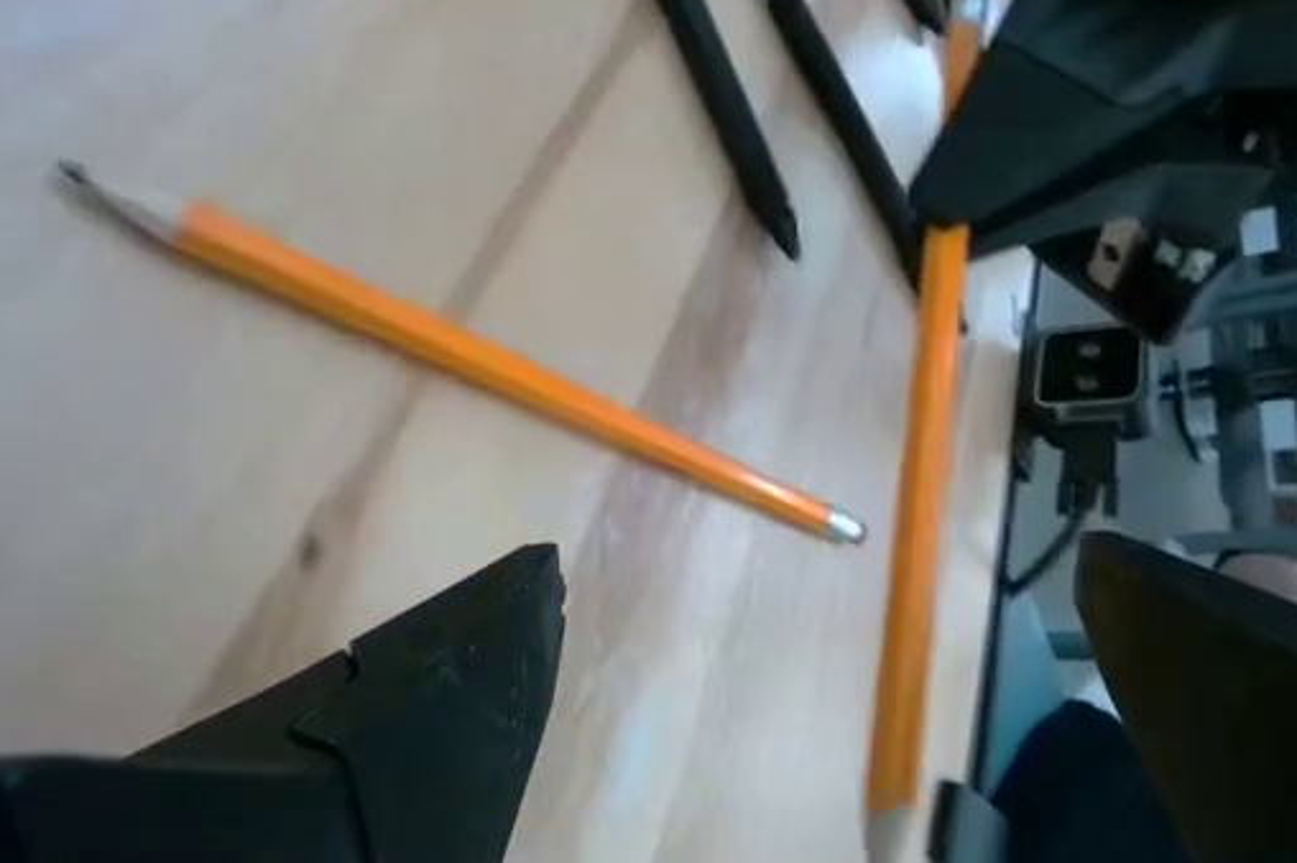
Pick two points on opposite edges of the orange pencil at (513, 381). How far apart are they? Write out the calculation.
Real size: about 18.3 cm
Edges: (60, 163), (842, 540)
Size in the image = sqrt((842 - 60)^2 + (540 - 163)^2) = 868 px
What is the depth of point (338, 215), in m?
0.131
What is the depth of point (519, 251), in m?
0.158
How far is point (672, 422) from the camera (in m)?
0.186
